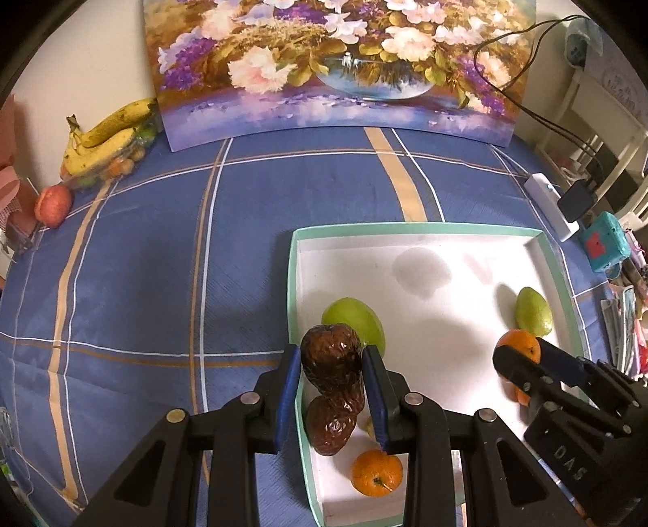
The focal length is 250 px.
### Estimate the camera's range to the white tray at column 426, row 231.
21.4 centimeters

### Estimate how far from the lens the dark brown wrinkled fruit at column 331, row 361 is.
11.0 centimeters

### does pixel column 415, row 433 exceed 3 centimeters in distance from the camera
yes

### Which is closest to the camera between pixel column 263, row 384 and pixel column 198, row 257?
pixel column 263, row 384

### Need depth of pixel column 410, row 327 from the camera.
18.9 centimeters

